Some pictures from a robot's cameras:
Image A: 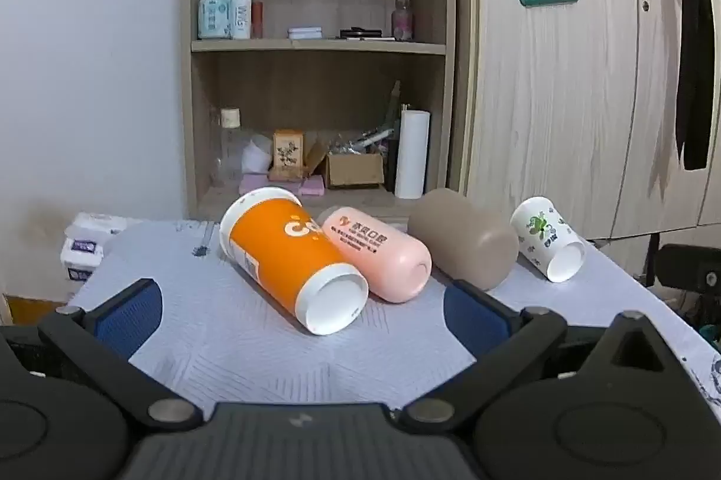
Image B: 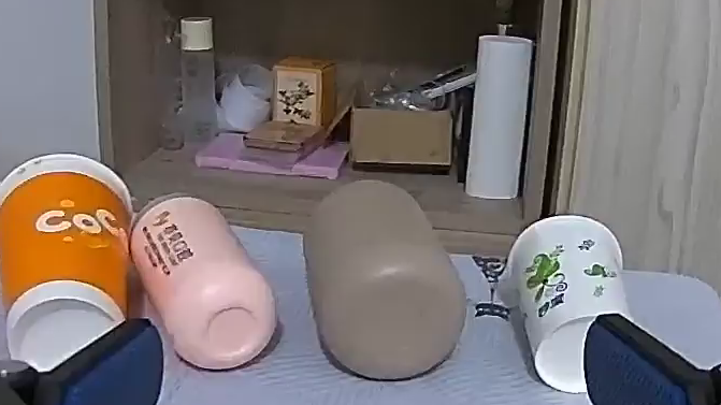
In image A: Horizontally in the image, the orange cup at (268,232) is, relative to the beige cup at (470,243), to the left.
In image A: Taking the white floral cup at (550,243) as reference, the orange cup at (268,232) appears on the left side in the photo.
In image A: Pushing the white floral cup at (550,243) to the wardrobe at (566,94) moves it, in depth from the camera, farther
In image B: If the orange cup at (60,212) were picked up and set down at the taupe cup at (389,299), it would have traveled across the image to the right.
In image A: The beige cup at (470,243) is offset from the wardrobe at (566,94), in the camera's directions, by 0.337 m left, 0.212 m down and 0.322 m back.
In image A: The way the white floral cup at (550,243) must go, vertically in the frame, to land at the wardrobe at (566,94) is up.
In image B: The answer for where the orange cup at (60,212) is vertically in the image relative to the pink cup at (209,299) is up.
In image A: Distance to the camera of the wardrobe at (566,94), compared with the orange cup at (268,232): farther.
